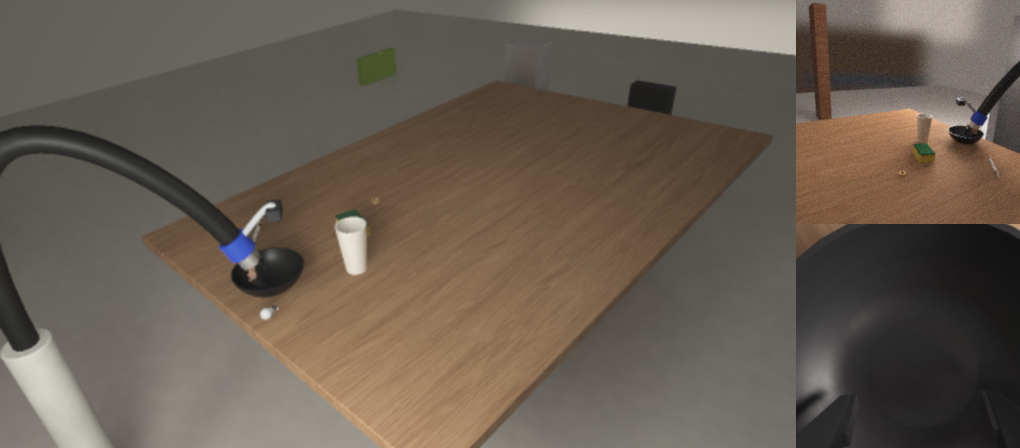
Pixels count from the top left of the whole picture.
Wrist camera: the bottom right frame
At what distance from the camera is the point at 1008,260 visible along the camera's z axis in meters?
0.13

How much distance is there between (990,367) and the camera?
0.537 feet

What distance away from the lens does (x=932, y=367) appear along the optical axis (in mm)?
165

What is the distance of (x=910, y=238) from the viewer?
5.09 inches

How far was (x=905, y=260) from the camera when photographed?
14.1 cm

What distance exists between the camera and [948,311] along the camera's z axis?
0.16 metres

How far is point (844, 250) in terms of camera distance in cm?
12.4

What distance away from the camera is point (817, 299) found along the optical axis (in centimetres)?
13.8

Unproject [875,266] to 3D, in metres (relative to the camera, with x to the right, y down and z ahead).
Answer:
(-0.016, -0.034, 0.140)

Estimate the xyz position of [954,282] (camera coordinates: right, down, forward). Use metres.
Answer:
(0.024, -0.028, 0.151)

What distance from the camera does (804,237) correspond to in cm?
16.1
